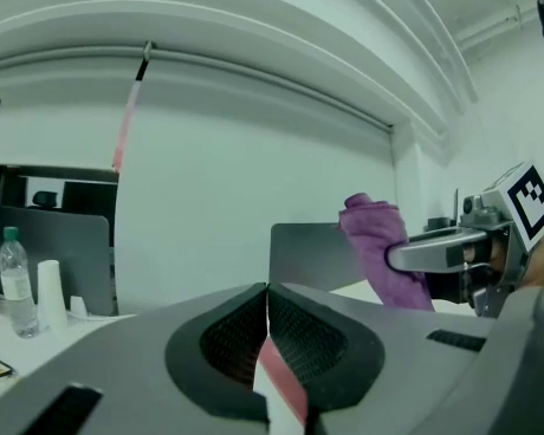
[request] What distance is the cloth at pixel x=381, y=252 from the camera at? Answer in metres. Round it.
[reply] 0.17
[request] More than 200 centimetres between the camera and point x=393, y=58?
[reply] nope
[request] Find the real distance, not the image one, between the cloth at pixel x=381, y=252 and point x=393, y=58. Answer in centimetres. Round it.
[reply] 155
